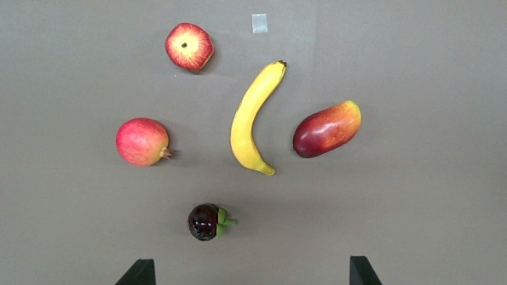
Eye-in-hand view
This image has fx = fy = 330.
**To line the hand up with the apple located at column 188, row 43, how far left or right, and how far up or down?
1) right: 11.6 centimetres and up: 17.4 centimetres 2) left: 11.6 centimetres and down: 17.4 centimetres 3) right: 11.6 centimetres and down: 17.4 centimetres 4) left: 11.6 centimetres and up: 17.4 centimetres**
4) left: 11.6 centimetres and up: 17.4 centimetres

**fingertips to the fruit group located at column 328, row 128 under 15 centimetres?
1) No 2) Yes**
1) No

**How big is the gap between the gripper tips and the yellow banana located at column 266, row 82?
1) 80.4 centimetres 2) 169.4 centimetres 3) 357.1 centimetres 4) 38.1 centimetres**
4) 38.1 centimetres

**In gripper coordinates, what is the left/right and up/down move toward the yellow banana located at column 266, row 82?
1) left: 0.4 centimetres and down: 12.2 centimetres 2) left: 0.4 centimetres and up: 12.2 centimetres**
2) left: 0.4 centimetres and up: 12.2 centimetres

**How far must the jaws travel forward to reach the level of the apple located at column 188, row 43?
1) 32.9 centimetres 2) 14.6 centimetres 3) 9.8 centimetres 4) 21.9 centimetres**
1) 32.9 centimetres

